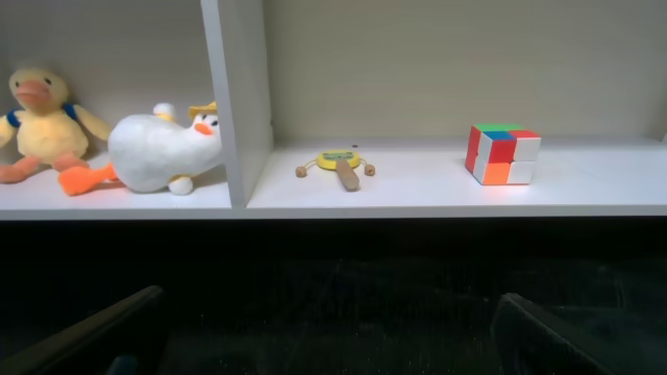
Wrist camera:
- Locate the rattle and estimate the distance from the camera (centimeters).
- (339, 166), 38 centimetres
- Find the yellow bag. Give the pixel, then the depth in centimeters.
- This image doesn't seem to have a yellow bag in it.
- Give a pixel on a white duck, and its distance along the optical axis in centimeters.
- (156, 154), 32 centimetres
